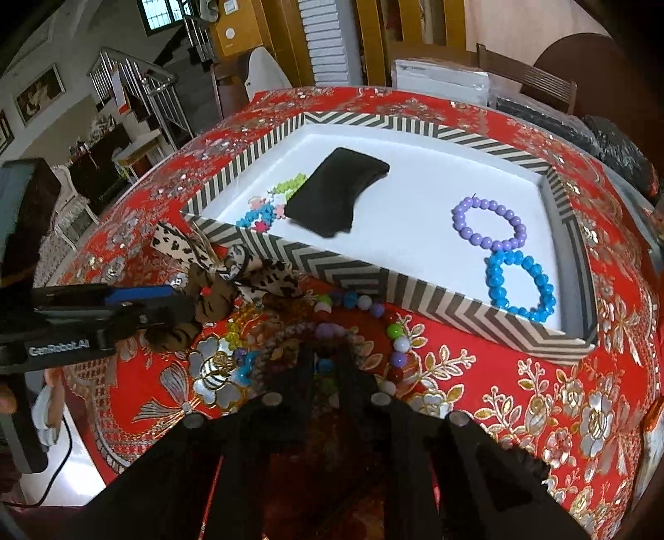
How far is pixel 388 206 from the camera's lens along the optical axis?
0.206 metres

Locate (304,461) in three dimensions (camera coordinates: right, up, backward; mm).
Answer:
(-8, -94, -111)

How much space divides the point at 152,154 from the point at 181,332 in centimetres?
302.9

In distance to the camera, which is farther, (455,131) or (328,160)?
(455,131)

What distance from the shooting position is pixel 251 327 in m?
0.163

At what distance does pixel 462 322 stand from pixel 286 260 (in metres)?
0.118

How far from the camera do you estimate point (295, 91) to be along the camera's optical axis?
496 mm

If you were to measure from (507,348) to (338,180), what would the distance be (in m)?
0.172

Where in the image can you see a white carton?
[440,78]

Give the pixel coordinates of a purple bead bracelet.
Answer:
(456, 215)

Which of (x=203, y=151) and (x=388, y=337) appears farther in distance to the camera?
(x=203, y=151)

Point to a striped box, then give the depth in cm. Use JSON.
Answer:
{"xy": [415, 286], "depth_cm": 12.4}

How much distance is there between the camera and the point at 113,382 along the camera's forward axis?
0.150 metres

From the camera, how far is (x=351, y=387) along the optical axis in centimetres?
8.5

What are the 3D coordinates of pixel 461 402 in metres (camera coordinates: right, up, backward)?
(0.078, -0.066, -0.115)

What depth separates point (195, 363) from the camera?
6.05 inches

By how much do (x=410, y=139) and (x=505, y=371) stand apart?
267 millimetres

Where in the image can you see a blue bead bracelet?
[494, 274]

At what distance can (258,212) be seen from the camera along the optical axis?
223 millimetres

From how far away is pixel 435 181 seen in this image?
0.716ft
